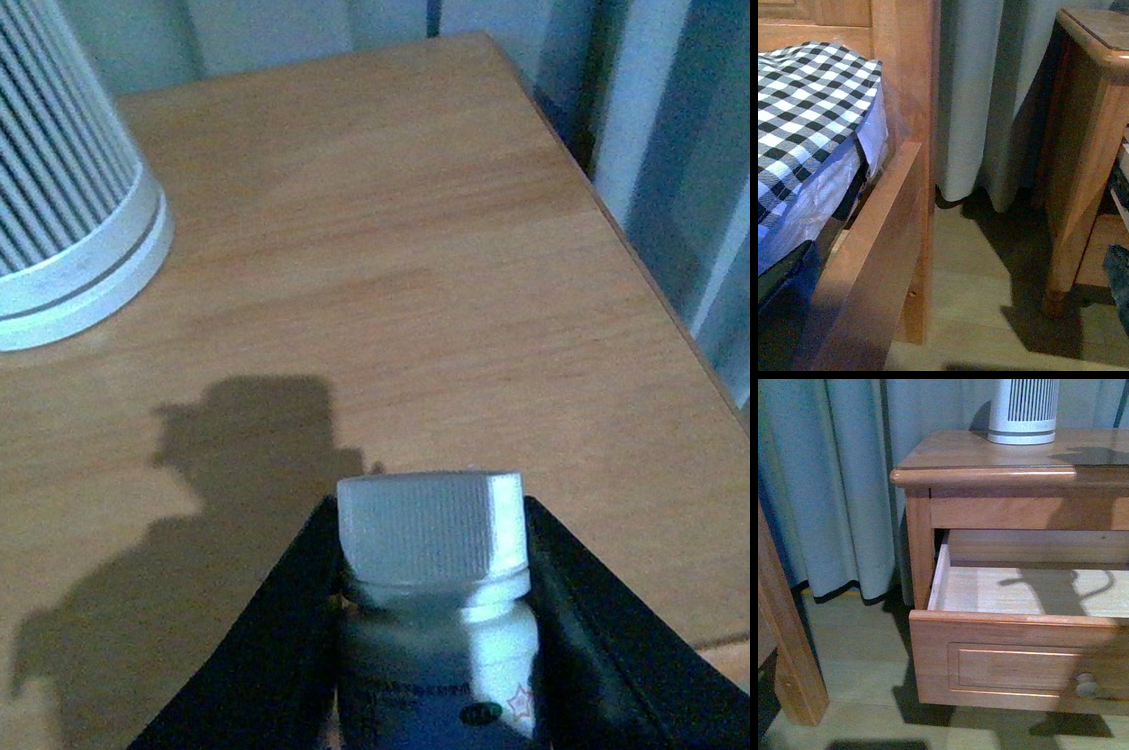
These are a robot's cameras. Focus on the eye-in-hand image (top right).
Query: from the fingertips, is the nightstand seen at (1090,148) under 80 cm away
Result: yes
